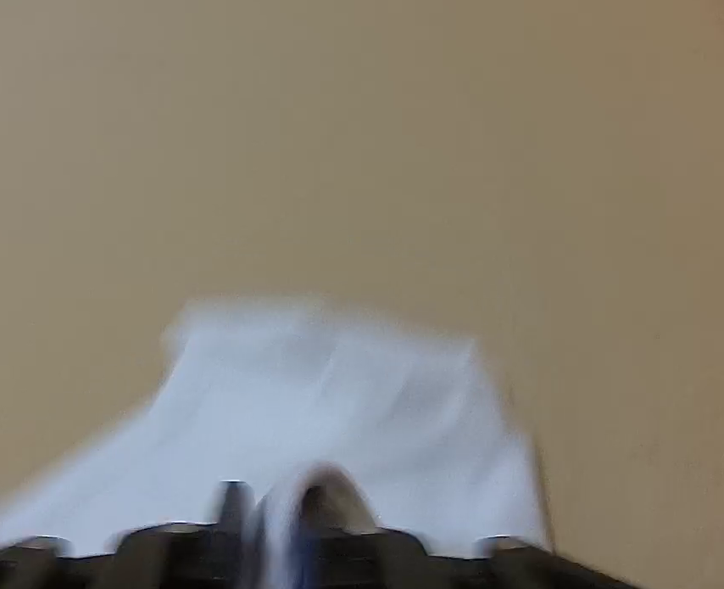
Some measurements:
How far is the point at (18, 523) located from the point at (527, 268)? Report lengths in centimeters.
About 33.9 centimeters
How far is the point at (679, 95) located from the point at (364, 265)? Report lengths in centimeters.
About 19.9 centimeters
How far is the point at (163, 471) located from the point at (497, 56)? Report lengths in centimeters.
About 30.5 centimeters
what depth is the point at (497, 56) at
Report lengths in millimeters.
About 361 millimeters
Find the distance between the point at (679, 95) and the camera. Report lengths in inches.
About 12.0 inches
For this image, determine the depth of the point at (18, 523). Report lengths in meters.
About 0.348 meters
